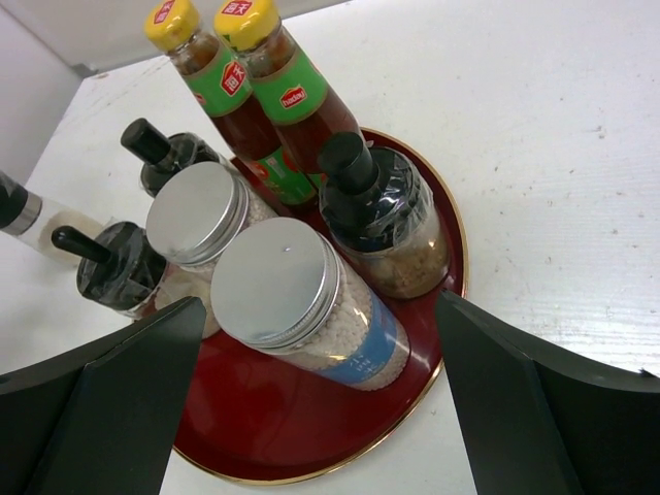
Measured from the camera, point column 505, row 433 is 8.9 cm away.
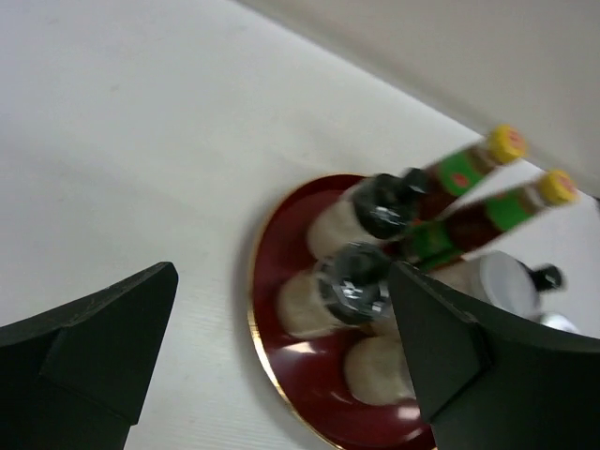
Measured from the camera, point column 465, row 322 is 8.5 cm away.
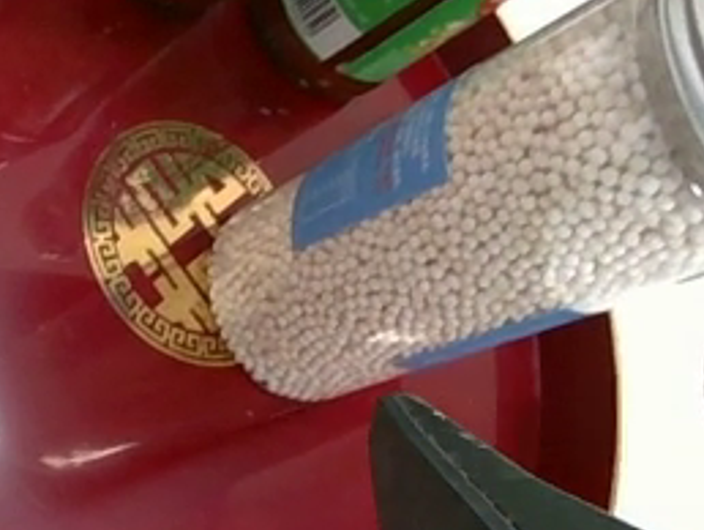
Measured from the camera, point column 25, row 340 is 24.2 cm away.
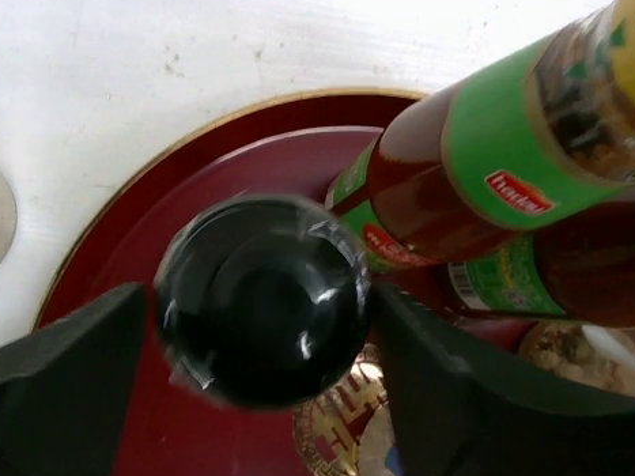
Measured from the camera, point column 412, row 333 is 11.2 cm away.
